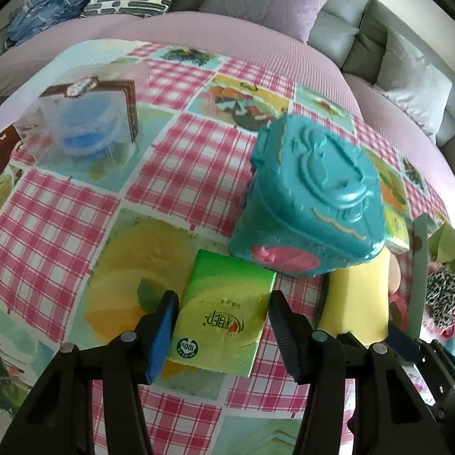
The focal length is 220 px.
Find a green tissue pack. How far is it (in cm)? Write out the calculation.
Pixel: (222, 312)
Edges: (180, 303), (264, 324)
Size in the image = √((264 - 180)² + (324 - 303)²) = 87 px
Physical size ≈ 4.6 cm
Depth = focal length · physical size / size in the image = 220 · 4.6 / 87 = 11.6 cm
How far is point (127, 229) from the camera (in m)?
0.151
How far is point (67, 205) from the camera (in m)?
0.145
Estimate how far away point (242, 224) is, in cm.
12.4
